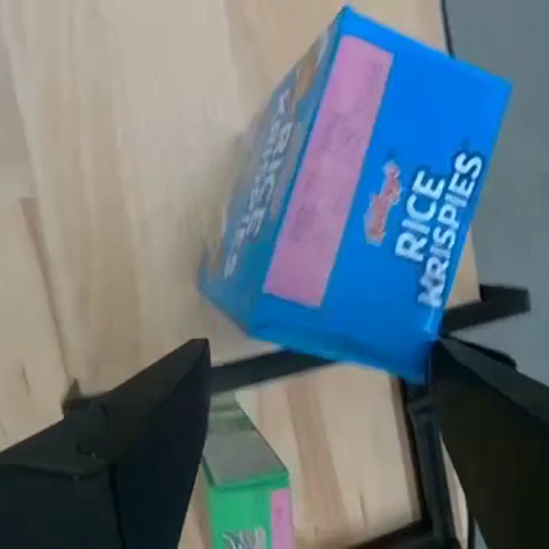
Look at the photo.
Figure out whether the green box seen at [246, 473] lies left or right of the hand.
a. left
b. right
a. left
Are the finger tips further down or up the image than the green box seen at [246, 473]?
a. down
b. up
b. up
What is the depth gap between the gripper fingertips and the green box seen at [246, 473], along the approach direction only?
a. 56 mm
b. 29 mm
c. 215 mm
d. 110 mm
d. 110 mm
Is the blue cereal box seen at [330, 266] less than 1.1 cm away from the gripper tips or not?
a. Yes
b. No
b. No
